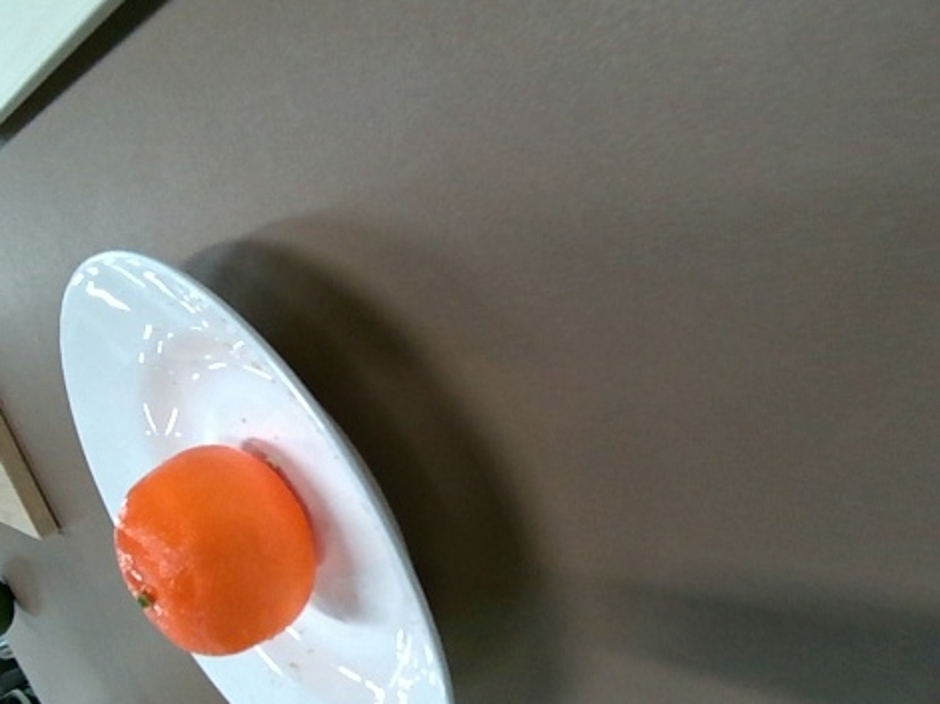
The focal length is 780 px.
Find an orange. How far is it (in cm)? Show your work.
Pixel: (214, 539)
Endpoints: (161, 464), (275, 635)
Span in the image = √((275 − 161)² + (635 − 464)²) = 206 px
True span ≈ 7.2 cm
Depth = focal length × true span ÷ span in the image = 780 × 7.2 ÷ 206 = 27.3 cm
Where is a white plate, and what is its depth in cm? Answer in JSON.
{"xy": [348, 693], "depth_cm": 31.0}
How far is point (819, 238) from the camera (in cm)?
12.5
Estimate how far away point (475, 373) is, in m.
0.196
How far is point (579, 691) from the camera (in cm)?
22.4
